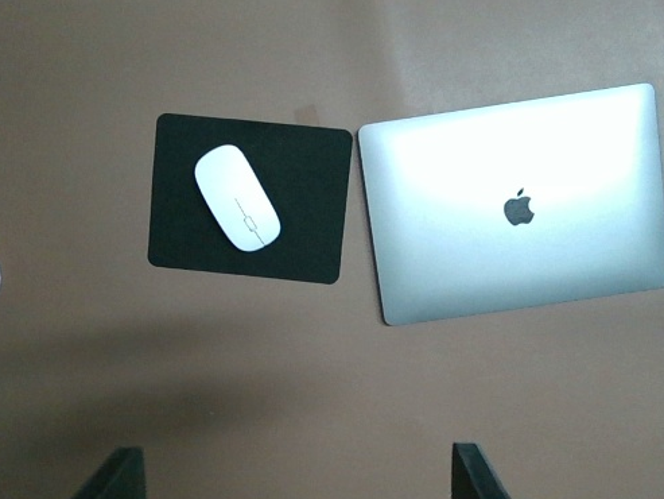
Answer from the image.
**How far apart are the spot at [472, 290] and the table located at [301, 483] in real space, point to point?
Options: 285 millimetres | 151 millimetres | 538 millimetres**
285 millimetres

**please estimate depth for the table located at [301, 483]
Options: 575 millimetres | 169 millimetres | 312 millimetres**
575 millimetres

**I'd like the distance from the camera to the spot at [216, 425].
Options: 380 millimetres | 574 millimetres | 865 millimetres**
574 millimetres

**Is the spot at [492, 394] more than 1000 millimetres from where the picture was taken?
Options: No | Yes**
No

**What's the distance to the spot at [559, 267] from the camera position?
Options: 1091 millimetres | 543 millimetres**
543 millimetres

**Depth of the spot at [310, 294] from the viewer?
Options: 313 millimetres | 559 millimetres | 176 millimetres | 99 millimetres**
559 millimetres

